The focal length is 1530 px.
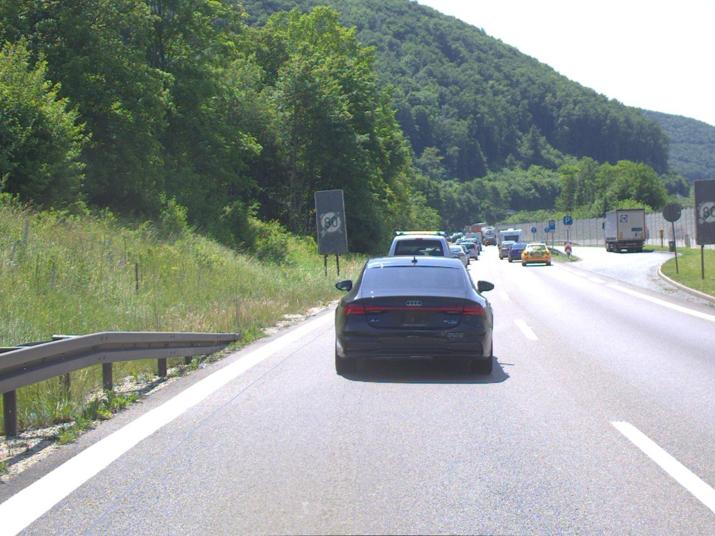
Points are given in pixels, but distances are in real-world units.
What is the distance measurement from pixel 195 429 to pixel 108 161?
38.9 m

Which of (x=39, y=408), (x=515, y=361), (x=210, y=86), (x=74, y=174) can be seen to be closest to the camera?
(x=39, y=408)

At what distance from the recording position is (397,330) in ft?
56.2

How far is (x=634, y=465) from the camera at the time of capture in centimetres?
1081

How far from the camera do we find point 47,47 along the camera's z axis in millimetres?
51575

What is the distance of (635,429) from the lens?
42.7 ft

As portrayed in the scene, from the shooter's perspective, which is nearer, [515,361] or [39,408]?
[39,408]

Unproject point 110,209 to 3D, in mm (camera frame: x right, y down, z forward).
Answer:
(-7521, -1767, 46712)

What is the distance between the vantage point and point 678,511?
901 centimetres

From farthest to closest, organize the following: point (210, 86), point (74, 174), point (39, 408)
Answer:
point (210, 86) > point (74, 174) > point (39, 408)

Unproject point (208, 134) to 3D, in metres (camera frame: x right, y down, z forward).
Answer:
(-6.18, -5.51, 63.45)

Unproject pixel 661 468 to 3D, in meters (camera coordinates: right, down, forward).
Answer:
(2.12, 1.39, 10.68)

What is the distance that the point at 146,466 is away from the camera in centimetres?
1071

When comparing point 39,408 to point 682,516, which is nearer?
point 682,516

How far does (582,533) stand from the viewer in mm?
8287

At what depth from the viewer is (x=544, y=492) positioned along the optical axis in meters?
9.63

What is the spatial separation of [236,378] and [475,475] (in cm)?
769

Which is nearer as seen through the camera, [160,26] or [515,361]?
[515,361]

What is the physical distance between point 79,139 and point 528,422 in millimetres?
32968

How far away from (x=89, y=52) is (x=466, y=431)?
4012cm

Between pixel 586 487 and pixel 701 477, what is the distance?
969mm

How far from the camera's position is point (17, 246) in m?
29.5

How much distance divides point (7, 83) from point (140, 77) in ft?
28.9
